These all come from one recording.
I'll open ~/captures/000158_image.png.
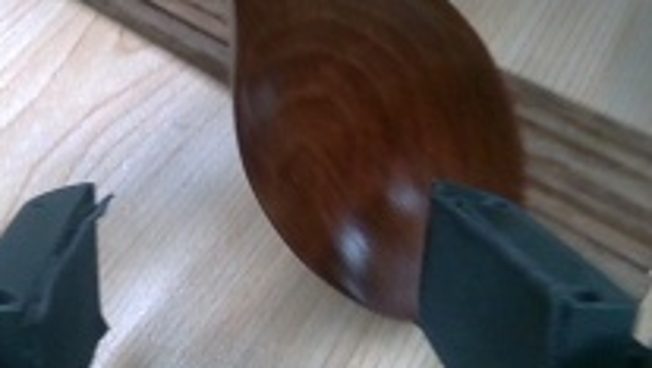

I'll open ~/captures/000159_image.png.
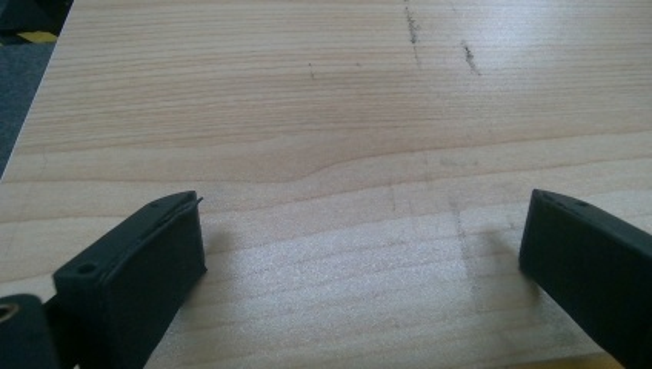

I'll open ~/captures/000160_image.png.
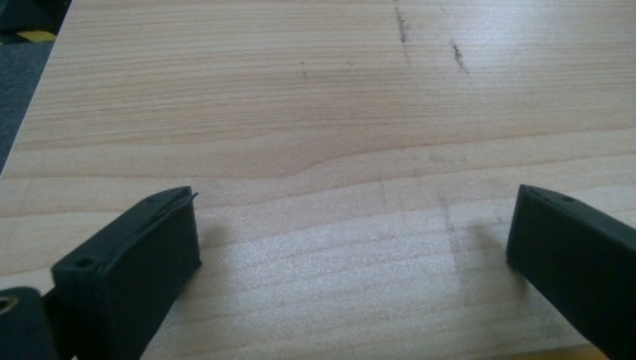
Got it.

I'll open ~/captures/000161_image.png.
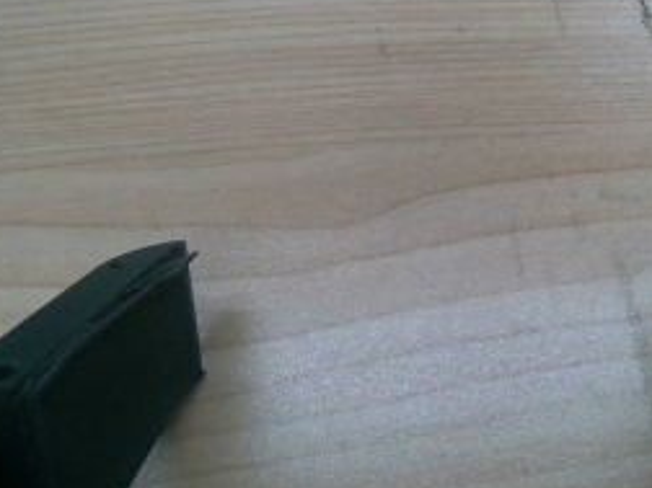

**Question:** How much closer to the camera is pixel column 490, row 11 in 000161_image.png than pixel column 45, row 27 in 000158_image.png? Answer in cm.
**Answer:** 2.9 cm

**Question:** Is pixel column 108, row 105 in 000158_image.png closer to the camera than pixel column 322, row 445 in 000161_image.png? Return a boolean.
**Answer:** False

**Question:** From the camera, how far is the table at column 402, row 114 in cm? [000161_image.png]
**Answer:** 12.2 cm

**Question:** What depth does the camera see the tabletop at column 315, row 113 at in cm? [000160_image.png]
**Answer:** 12.4 cm

